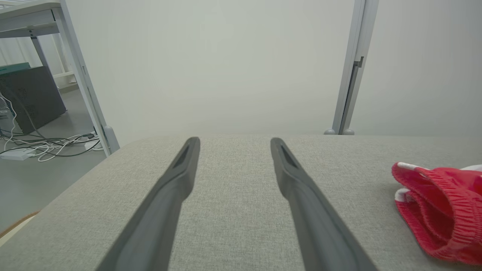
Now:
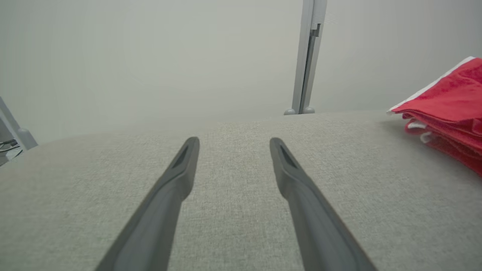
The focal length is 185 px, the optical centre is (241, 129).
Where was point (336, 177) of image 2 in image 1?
[368, 183]
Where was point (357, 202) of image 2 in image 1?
[381, 200]
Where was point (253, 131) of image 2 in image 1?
[302, 144]
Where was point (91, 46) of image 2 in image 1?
[173, 69]
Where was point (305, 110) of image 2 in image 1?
[344, 132]
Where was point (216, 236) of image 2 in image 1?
[283, 206]
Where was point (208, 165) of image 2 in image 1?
[271, 165]
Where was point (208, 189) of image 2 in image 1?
[273, 179]
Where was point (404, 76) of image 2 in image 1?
[449, 107]
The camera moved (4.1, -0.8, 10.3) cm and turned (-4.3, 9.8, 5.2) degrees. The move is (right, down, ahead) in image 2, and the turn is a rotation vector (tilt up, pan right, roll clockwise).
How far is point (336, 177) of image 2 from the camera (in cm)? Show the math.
Match in image 1: (368, 183)
Lens distortion: small
With the camera's turn undone = (368, 183) rotated by (4.3, -9.8, -5.2) degrees = (328, 155)
Shift in y = 155 − 177 = -22 px
Pixels from centre = 155 − 129 = 26 px
Depth = (focal length × move down − pixels from centre × move ahead) ÷ shift = (185 × (-0.8) − 26 × 10.3) ÷ (-22) = (-148 − 267.8) ÷ (-22) = -415.8 ÷ (-22) = 18.9 cm
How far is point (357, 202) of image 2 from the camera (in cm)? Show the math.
Match in image 1: (381, 200)
Lens distortion: small
With the camera's turn undone = (381, 200) rotated by (4.3, -9.8, -5.2) degrees = (339, 168)
Shift in y = 168 − 202 = -34 px
Pixels from centre = 168 − 129 = 39 px
Depth = (focal length × move down − pixels from centre × move ahead) ÷ shift = (185 × (-0.8) − 39 × 10.3) ÷ (-34) = (-148 − 401.7) ÷ (-34) = -549.7 ÷ (-34) = 16.2 cm
